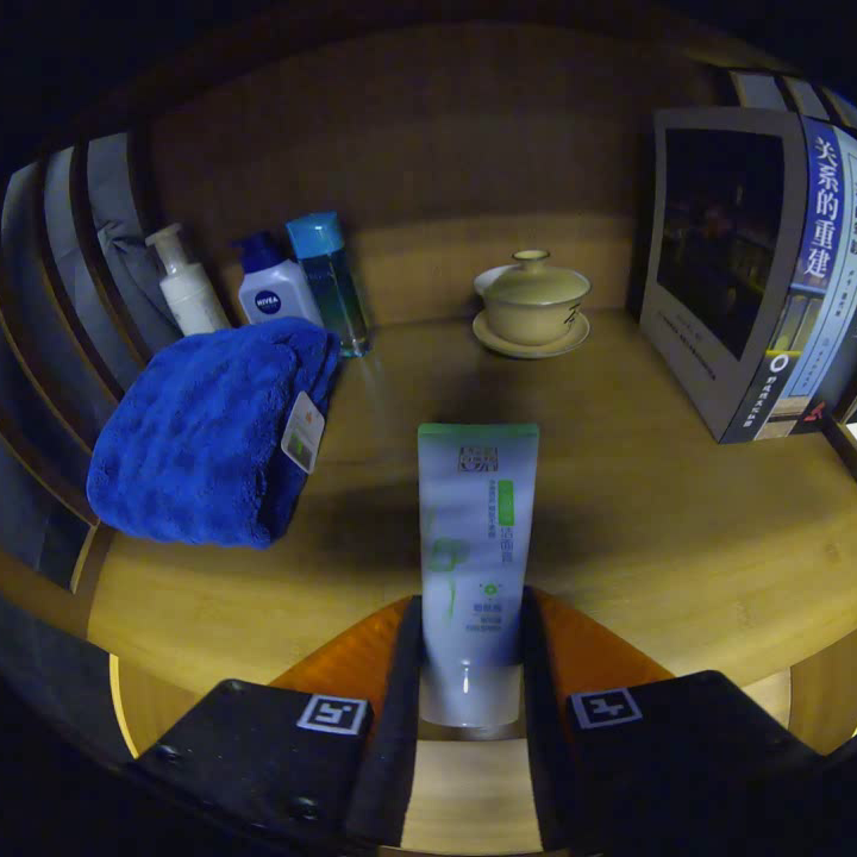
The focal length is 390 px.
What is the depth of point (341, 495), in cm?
22.4
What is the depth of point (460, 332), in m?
0.355
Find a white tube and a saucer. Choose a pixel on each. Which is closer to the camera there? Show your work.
White tube: at (473, 560), depth ≈ 12.0 cm
Saucer: at (532, 350), depth ≈ 29.5 cm
Comparison: 12.0 < 29.5
Closer: white tube
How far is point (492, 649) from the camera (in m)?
0.110
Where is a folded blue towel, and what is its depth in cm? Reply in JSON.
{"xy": [211, 442], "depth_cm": 18.5}
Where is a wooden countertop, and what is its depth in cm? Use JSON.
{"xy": [675, 525], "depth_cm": 18.9}
